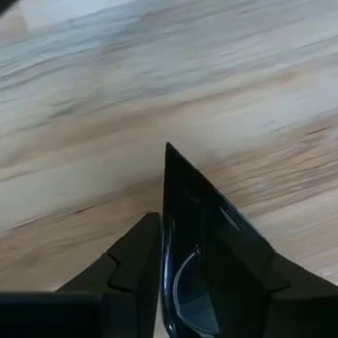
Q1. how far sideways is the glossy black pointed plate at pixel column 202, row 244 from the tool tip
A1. Maybe 0.5 cm to the right.

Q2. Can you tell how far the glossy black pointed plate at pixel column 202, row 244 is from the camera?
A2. 10.0 cm or so.

